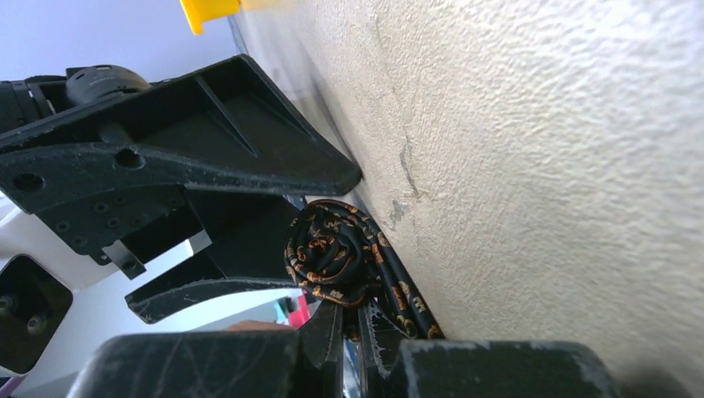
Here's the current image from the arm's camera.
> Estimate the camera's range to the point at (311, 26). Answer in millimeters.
The depth is 139 mm.
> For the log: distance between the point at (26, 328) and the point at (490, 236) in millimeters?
Around 207 mm, point to point.
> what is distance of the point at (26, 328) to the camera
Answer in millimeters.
About 165 mm from the camera.
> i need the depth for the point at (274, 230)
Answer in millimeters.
Depth: 204 mm.
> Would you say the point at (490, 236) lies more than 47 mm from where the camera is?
yes
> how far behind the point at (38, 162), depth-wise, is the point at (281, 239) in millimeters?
I'd say 78 mm.
